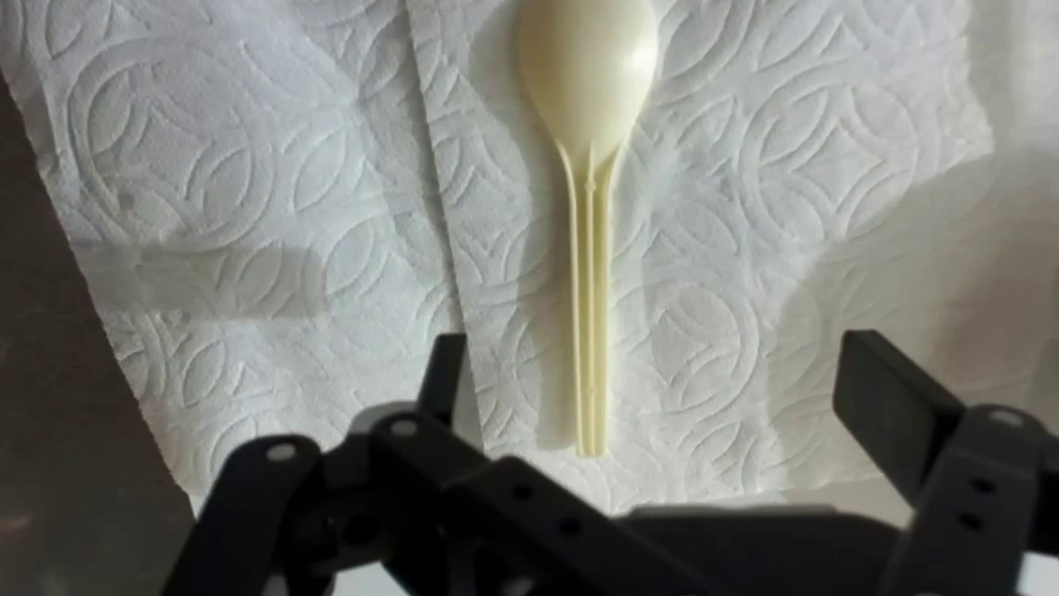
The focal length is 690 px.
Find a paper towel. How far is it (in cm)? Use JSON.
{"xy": [207, 57], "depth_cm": 18.3}
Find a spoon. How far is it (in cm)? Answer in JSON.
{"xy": [586, 37], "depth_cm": 17.7}
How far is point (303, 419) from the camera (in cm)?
22.0
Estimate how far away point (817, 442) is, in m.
0.233
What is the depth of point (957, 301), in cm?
21.5
